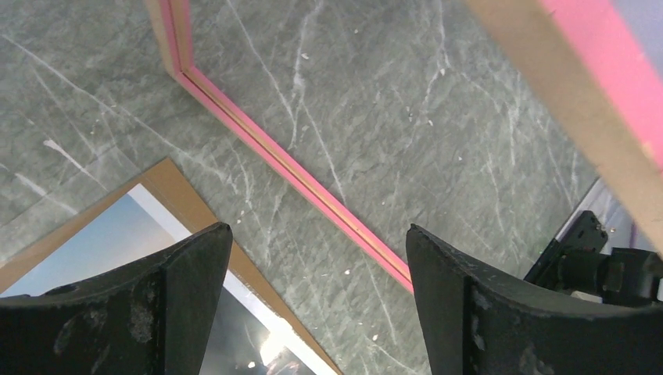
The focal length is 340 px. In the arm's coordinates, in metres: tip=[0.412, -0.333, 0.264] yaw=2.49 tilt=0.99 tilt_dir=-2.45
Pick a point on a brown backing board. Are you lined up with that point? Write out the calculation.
Brown backing board: at (164, 181)
Where the gripper would land if it went straight down: (255, 217)
Gap right in the image ≈ -0.094 m
Gap up in the image ≈ 0.035 m
Image right, in the arm's axes = (cos(yaw), sin(yaw)) = (cos(2.49), sin(2.49)) = (-0.795, 0.606)
Image up, in the arm's axes = (-sin(yaw), cos(yaw)) = (-0.606, -0.795)
Move = gap right * image right + gap up * image up = -0.094 * (-0.795, 0.606) + 0.035 * (-0.606, -0.795) = (0.054, -0.085) m
New position = tip + move = (0.412, -0.333) + (0.054, -0.085) = (0.466, -0.418) m
Distance to move = sqrt(0.054^2 + (-0.085)^2) = 0.101 m
Lined up (within 0.02 m)? 0.101 >= 0.02, so no
